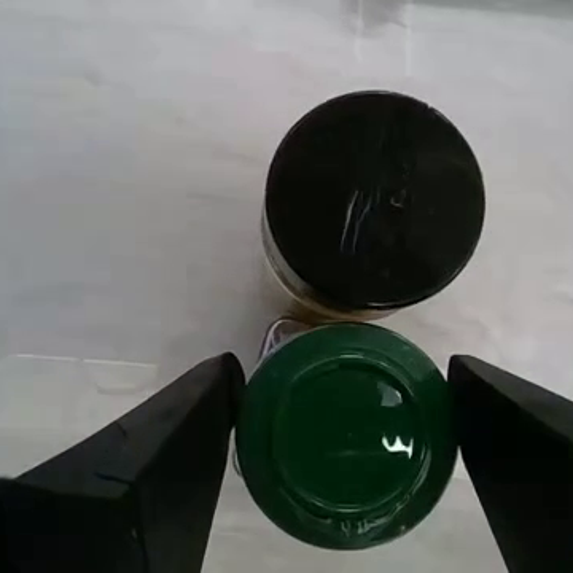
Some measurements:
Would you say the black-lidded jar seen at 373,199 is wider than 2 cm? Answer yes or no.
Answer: Yes.
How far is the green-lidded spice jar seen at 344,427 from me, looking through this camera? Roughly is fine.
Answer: Somewhere near 10 cm.
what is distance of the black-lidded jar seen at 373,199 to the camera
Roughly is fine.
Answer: It's 10 cm away.
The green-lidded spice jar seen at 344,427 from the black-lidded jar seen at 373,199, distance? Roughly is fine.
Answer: About 4 cm apart.
